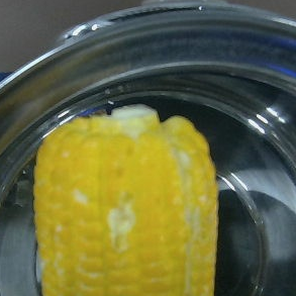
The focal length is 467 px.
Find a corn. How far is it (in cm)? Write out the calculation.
Position in the image: (127, 268)
Edges: (39, 262), (215, 262)
Size in the image = 215 - 39 = 176 px
Physical size ≈ 5.2 cm
Distance from the camera = focal length · physical size / size in the image = 467 · 5.2 / 176 = 13.8 cm
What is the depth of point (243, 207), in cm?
26.8
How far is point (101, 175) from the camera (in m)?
0.13
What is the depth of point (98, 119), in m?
0.14
